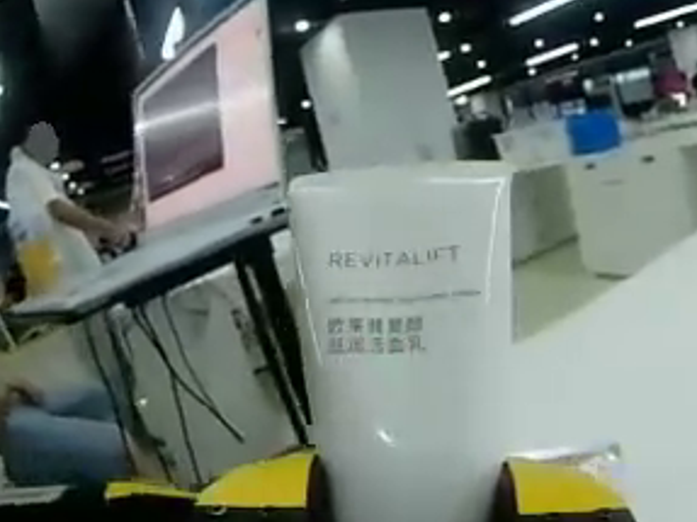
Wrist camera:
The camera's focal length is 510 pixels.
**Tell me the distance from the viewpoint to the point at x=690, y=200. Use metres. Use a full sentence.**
Along the camera's viewing axis, the point at x=690, y=200 is 2.104m out.

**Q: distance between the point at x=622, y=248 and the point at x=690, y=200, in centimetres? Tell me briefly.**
Straight-line distance, the point at x=622, y=248 to the point at x=690, y=200: 52.3cm.

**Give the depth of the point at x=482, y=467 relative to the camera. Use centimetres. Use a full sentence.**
The point at x=482, y=467 lies at roughly 9.5cm from the camera.

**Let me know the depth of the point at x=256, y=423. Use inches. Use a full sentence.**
The point at x=256, y=423 sits 68.6in from the camera.

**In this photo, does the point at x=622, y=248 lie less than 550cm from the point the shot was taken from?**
yes

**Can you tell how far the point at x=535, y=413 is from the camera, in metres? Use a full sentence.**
From the viewpoint of this photo, the point at x=535, y=413 is 0.341m away.

